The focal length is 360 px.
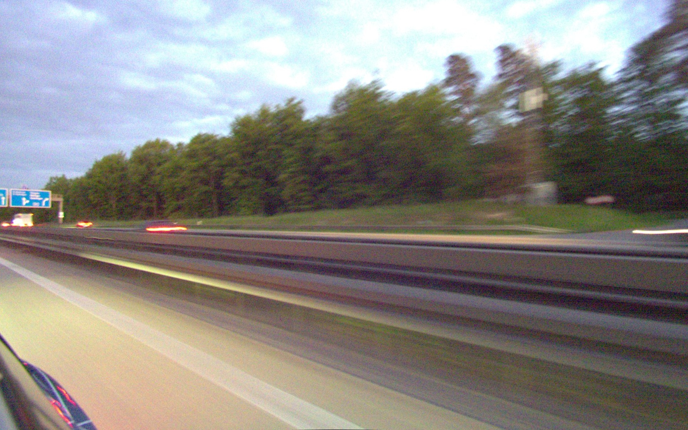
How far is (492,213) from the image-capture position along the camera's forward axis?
103ft

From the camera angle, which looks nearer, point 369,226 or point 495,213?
point 495,213

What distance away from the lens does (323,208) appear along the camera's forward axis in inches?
2051

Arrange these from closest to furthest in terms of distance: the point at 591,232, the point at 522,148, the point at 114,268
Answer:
1. the point at 114,268
2. the point at 591,232
3. the point at 522,148

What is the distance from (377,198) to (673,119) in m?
46.4

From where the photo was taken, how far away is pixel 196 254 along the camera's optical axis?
894cm

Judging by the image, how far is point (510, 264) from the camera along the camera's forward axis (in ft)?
9.20

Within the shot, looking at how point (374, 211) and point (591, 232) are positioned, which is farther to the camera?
point (374, 211)

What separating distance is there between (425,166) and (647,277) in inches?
1640

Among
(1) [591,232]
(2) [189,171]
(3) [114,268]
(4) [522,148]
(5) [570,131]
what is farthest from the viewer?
(2) [189,171]

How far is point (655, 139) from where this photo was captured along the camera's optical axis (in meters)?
50.1

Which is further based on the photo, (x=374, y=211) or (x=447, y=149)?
(x=447, y=149)

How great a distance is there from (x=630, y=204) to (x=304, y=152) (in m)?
44.8

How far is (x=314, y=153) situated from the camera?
170ft

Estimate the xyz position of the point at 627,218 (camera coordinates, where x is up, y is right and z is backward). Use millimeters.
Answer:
(-405, 26949, -33307)

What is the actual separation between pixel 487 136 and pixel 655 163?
31.5 metres

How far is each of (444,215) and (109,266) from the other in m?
28.1

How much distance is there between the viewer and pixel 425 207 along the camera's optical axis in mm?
36254

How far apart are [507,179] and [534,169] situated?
8.26 ft

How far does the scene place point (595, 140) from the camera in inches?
2248

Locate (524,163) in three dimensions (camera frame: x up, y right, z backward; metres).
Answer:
(4.08, 15.50, -29.85)

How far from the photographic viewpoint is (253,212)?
6323 cm

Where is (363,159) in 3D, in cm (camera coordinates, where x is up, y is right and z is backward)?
(675, 318, -4611)
